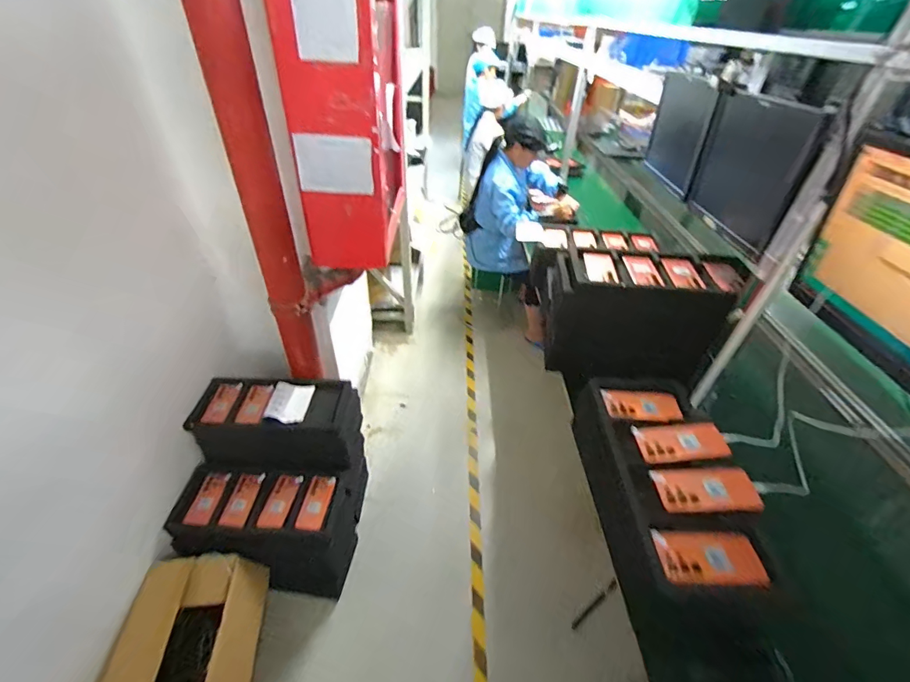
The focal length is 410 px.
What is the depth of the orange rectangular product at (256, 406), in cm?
140.7
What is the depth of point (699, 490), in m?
0.764
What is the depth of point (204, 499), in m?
1.258
